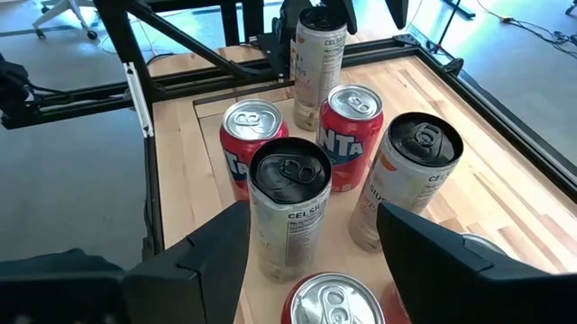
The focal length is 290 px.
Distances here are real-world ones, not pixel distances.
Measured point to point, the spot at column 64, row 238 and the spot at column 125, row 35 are 49.5in apart.
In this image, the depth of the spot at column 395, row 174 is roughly 8.6in.
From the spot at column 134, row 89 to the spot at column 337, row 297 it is 23.3in.
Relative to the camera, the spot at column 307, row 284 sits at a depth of 7.1in.
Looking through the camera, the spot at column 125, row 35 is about 21.6in away.
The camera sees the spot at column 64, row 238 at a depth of 53.3in.
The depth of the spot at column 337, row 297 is 6.9in.
